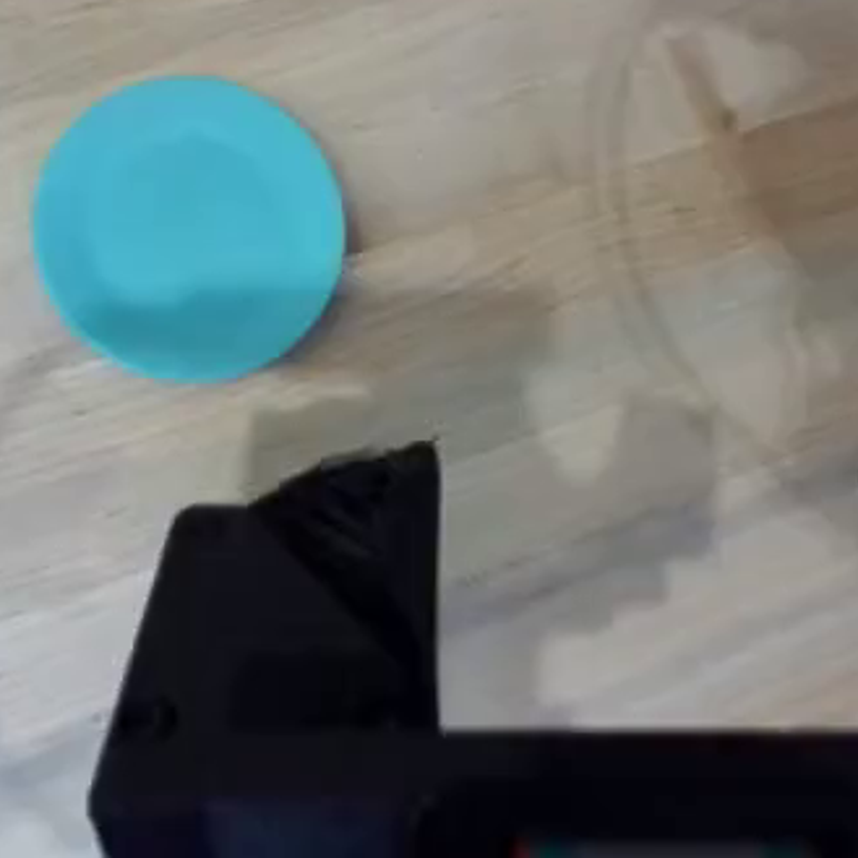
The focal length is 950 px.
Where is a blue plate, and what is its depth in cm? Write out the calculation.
Position in the image: (189, 196)
Endpoints: (35, 230), (342, 230)
Apparent size = 342 - 35 = 307 px
Physical size ≈ 11.4 cm
Depth = focal length * physical size / apparent size = 950 * 11.4 / 307 = 35.3 cm
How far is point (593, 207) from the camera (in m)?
0.39
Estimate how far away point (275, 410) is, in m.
0.37
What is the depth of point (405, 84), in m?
0.38
